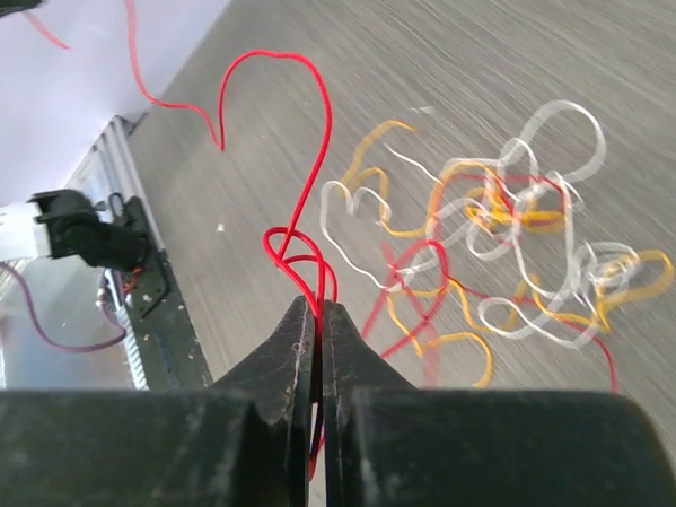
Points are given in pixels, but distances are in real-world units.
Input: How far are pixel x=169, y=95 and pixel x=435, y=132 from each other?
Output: Close to 50.0 centimeters.
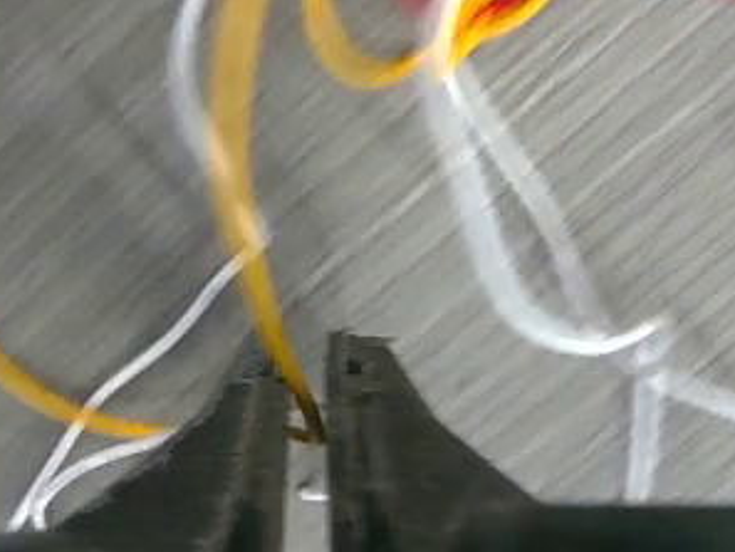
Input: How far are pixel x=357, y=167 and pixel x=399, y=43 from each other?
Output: Close to 1.9 centimeters.
